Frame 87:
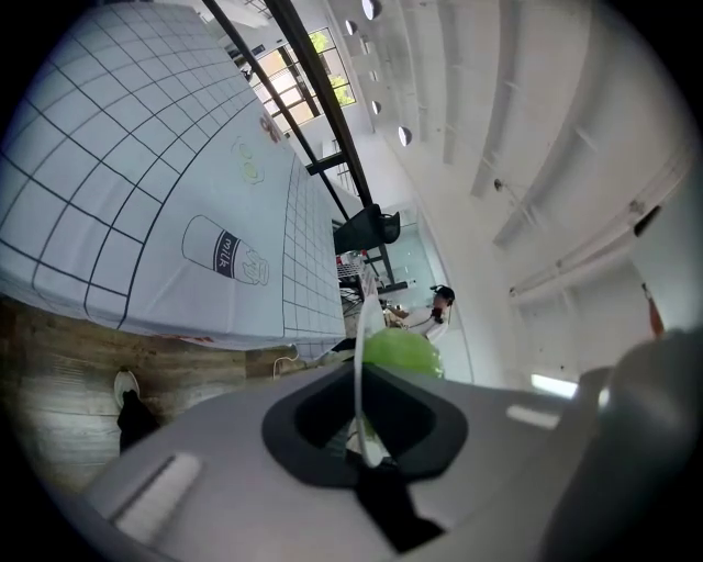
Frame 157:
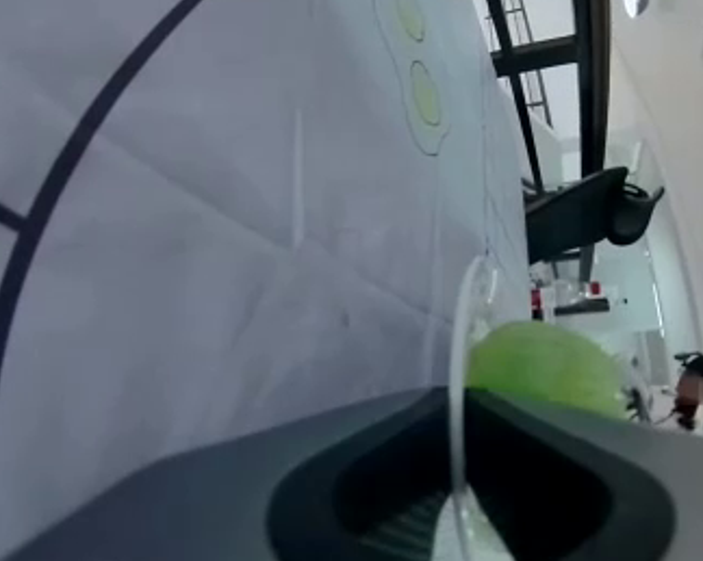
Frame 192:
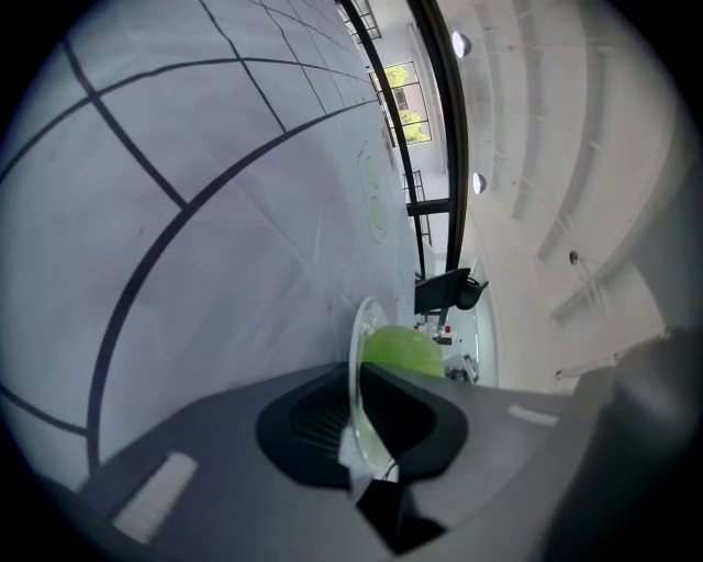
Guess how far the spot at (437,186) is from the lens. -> 4.51 m
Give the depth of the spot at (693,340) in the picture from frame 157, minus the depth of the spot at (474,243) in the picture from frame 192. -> -1.31 m
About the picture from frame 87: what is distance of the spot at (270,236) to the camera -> 0.39 m
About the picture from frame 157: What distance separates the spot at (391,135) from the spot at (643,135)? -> 4.32 m
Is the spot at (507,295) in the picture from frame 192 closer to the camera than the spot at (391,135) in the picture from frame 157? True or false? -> false
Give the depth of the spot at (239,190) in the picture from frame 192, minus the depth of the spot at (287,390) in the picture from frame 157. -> -0.04 m
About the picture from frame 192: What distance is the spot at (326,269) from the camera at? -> 0.10 m
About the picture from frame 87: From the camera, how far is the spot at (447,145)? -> 2.98 m
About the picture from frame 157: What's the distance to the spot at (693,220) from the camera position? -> 2.04 m
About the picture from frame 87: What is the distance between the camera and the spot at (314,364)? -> 1.60 m
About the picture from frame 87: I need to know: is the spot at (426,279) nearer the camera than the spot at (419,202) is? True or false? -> false
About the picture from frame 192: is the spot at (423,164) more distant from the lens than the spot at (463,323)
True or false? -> true
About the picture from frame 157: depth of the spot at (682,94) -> 2.13 m
